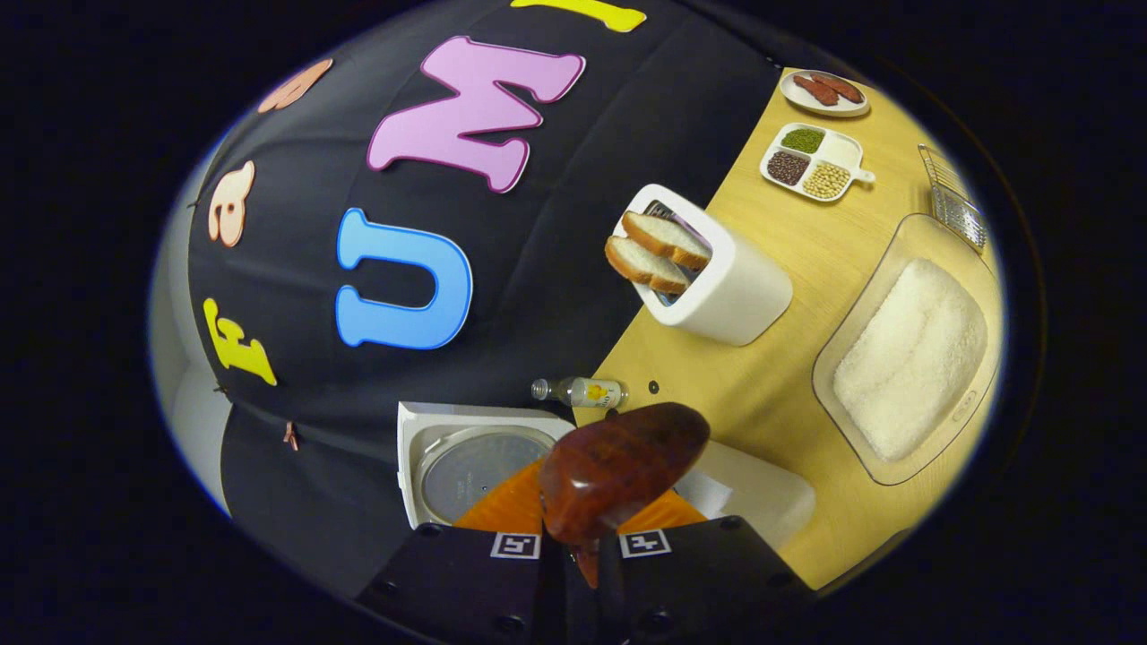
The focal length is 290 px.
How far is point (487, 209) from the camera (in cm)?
44.1
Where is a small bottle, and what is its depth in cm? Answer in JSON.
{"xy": [583, 392], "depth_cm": 53.9}
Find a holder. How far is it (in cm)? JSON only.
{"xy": [716, 286], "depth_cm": 24.7}
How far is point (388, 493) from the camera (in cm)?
68.7
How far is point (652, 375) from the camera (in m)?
0.523
